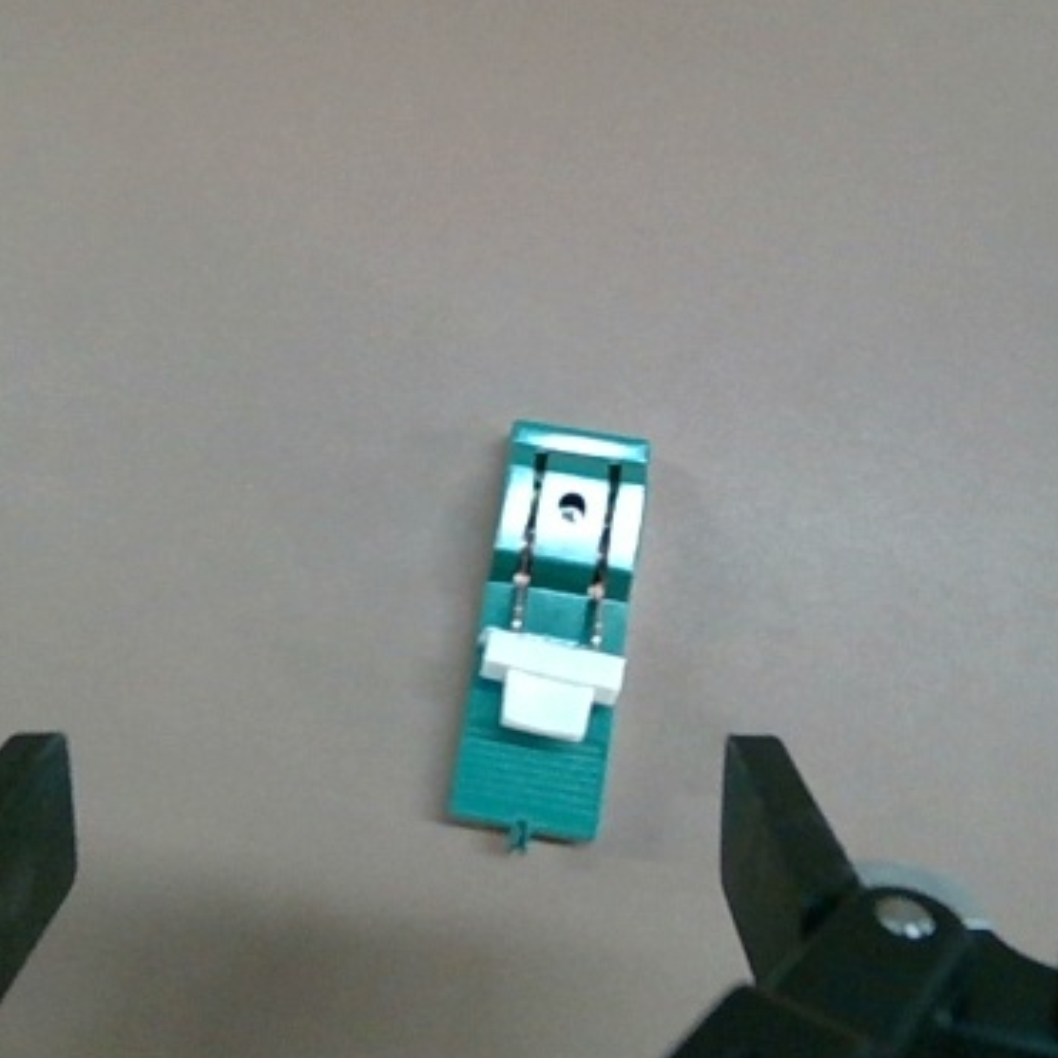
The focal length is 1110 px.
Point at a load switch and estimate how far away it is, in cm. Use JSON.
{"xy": [551, 625], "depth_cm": 31.9}
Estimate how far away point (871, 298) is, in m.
0.377
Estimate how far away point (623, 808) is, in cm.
33.5
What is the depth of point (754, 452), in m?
0.364
